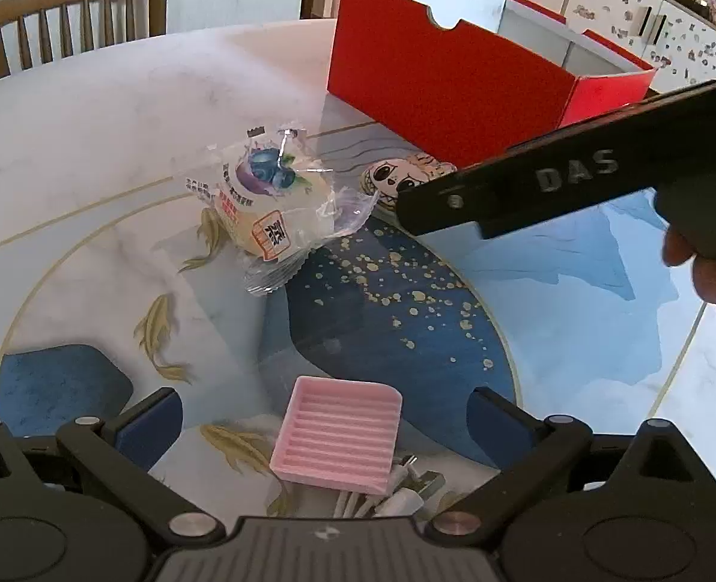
Operator: Is it the table at <30, 155> or the pink ribbed tray at <338, 441> that's farther from the camera?
Robot: the table
Operator: Is it the spot at pixel <468, 77> or the spot at pixel <635, 154> that's farther from the camera?
Robot: the spot at pixel <468, 77>
Operator: Is it the spot at pixel <472, 280> or the spot at pixel <80, 258> that's farther from the camera?
Robot: the spot at pixel <472, 280>
Operator: Is it the spot at pixel <618, 136> or the spot at pixel <163, 180> that's farther from the camera?
Robot: the spot at pixel <163, 180>
Operator: The spot at pixel <41, 200> — depth?
Robot: 9.2in
Operator: Calculate the distance from the pink ribbed tray at <338, 441> to the table at <30, 155>.
Robot: 12.0in
Operator: In three-dimensional space, how far apart are the spot at pixel <472, 280> and the spot at pixel <80, 258>?
Robot: 8.7in
Operator: From the spot at pixel <41, 200>, how far is the spot at pixel <163, 180>?
Robot: 3.4in
